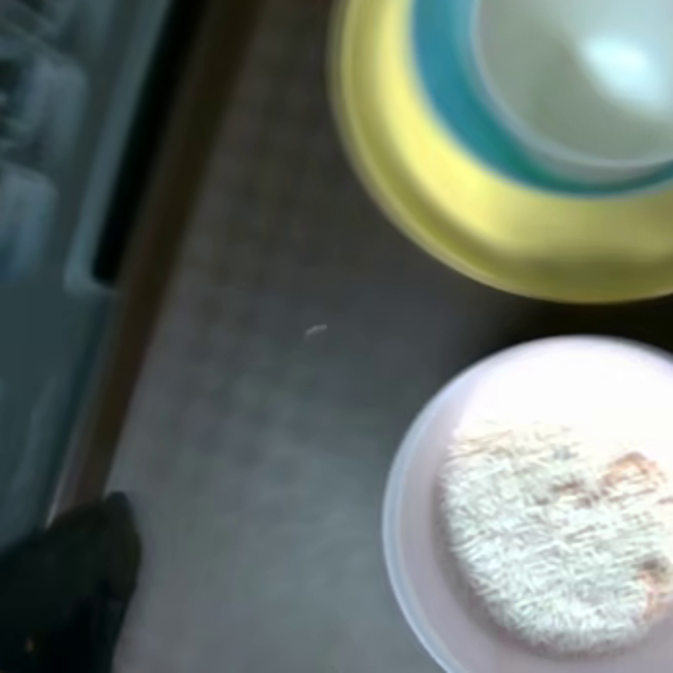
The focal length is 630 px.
The side offset from the fingertips to the plate @ (549, 246) works out to 4.3 cm to the right.
For the fingertips to be even with the white bowl @ (633, 61), the arm must advance 9.5 cm.
The left/right gap between the gripper fingers and the white bowl @ (633, 61) measures 4.9 cm to the right.
Per the wrist feed, pointing the jaws at the white bowl @ (633, 61) needs a move up.
The along-axis distance from the fingertips to the plate @ (549, 246) works out to 15.4 cm.
